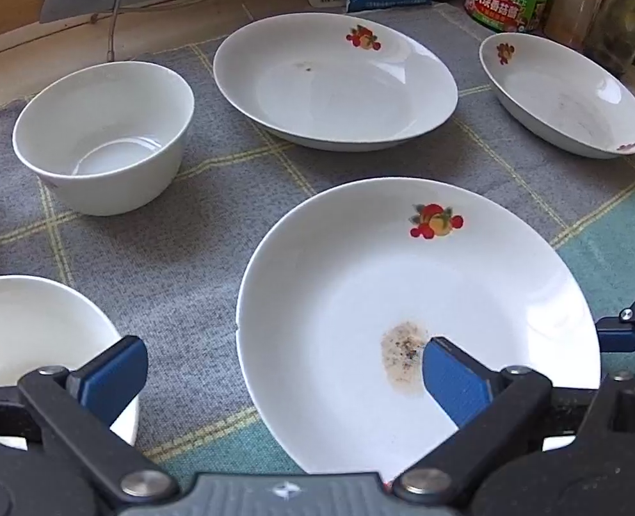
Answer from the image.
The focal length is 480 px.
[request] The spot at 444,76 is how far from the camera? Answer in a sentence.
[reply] It's roughly 0.344 metres from the lens.
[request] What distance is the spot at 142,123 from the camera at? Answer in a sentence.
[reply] Its depth is about 0.290 metres.
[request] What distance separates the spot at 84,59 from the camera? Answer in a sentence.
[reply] The depth is 0.367 metres.
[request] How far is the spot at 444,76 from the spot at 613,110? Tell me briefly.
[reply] About 0.200 metres, straight-line.
